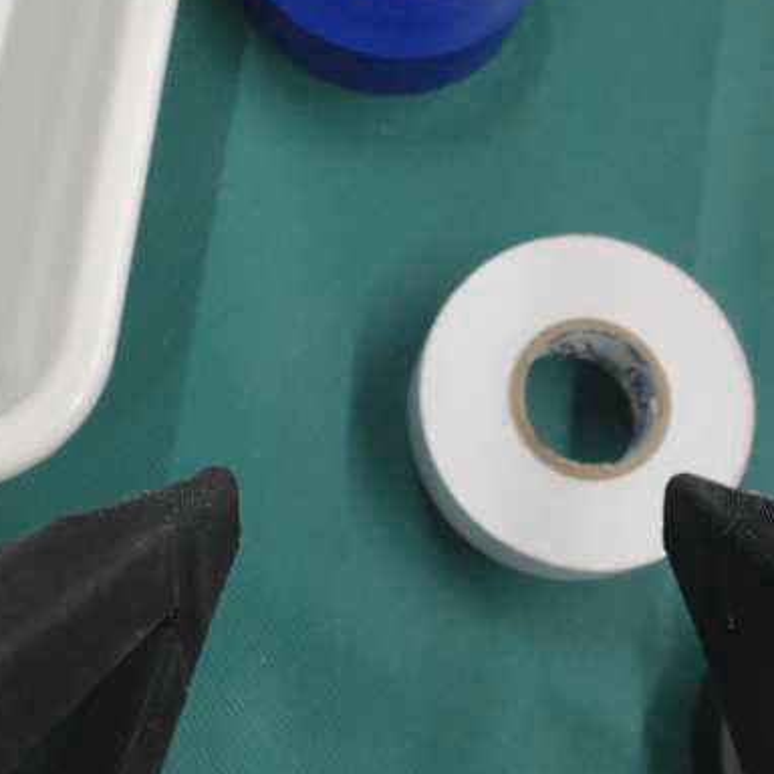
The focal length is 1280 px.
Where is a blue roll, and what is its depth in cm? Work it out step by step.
Position in the image: (371, 33)
Edges: (267, 33), (508, 33)
Span in the image = 508 − 267 = 241 px
Actual span ≈ 5.6 cm
Depth = focal length × actual span / span in the image = 1280 × 5.6 / 241 = 29.7 cm
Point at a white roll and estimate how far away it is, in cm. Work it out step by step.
Position in the image: (591, 297)
Edges: (455, 527), (697, 285)
Span in the image = √((697 − 455)² + (527 − 285)²) = 342 px
Actual span ≈ 7.8 cm
Depth = focal length × actual span / span in the image = 1280 × 7.8 / 342 = 29.2 cm
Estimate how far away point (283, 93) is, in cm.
30.1
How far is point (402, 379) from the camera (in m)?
0.291
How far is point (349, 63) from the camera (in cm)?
29.3
